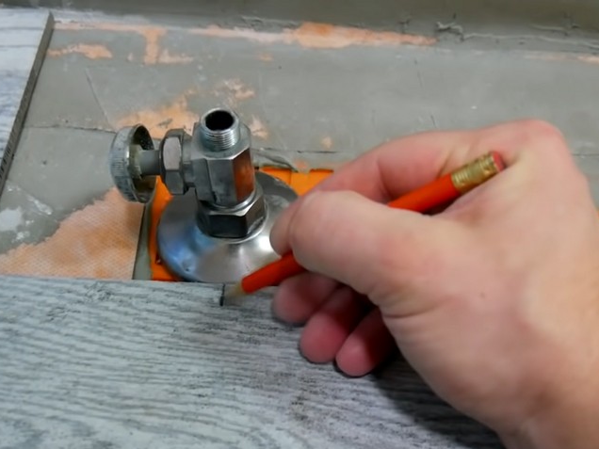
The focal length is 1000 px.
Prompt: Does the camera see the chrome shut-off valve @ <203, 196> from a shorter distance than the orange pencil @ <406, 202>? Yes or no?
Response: no

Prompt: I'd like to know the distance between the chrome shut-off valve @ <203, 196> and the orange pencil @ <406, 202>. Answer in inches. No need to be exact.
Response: 4 inches

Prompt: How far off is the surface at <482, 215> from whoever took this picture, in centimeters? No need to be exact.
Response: 34 centimeters

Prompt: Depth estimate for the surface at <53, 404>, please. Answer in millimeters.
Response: 371 millimeters

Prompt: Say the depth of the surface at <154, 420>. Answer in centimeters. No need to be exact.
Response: 37 centimeters

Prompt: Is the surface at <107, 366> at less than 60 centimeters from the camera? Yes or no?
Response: yes

